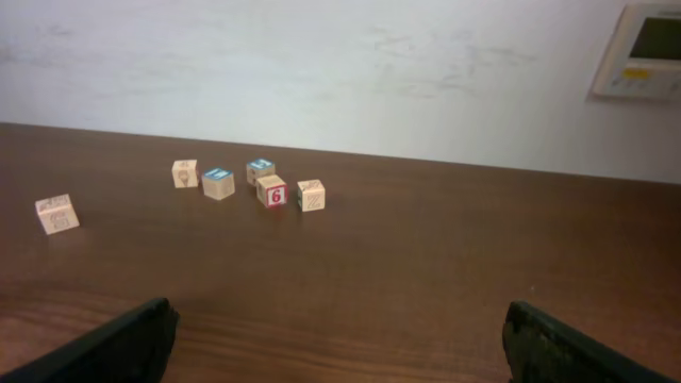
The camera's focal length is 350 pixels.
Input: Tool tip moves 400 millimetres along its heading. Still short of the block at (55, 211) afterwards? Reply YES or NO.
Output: NO
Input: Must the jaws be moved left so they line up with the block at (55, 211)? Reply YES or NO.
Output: YES
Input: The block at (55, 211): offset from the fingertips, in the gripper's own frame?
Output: 313 millimetres to the left, then 106 millimetres down, then 260 millimetres forward
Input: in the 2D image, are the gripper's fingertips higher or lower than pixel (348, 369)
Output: higher
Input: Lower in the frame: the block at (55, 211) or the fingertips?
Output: the fingertips
